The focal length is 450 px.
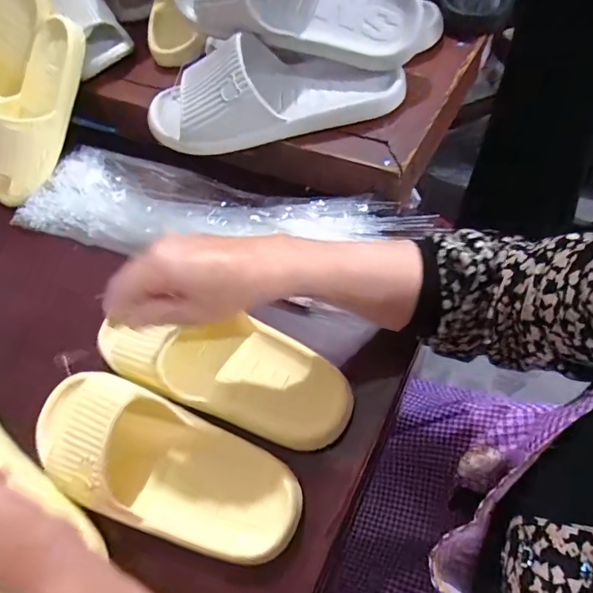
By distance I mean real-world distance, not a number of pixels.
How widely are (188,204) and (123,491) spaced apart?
314mm

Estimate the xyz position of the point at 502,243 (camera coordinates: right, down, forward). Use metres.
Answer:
(0.167, -0.043, 0.366)

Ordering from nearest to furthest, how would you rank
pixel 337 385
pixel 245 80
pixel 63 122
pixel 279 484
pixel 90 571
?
pixel 90 571, pixel 279 484, pixel 337 385, pixel 245 80, pixel 63 122

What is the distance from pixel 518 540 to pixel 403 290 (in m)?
0.179

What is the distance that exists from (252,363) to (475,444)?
0.325 meters

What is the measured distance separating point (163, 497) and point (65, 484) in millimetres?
96

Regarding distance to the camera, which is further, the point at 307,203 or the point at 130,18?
the point at 130,18

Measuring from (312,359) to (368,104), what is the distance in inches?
10.50

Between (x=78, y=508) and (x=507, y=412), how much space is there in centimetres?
48.2

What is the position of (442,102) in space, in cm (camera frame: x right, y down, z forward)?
(15.5, -20.7, 48.2)

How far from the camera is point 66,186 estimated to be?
1.923ft

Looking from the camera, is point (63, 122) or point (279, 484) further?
point (63, 122)

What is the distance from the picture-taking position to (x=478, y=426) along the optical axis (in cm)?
57.0

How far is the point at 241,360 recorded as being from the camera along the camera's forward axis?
423 mm

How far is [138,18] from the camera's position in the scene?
0.657 m

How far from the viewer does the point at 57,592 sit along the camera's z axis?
268 millimetres

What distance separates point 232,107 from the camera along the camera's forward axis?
0.455m

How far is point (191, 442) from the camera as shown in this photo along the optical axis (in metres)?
0.399

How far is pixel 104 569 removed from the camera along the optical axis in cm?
29.0

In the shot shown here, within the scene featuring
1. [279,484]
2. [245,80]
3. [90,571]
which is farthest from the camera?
[245,80]

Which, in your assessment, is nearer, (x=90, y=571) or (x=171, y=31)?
(x=90, y=571)

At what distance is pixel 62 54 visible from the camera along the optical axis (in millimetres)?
572

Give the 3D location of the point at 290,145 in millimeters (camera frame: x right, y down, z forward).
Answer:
(-7, -162, 483)
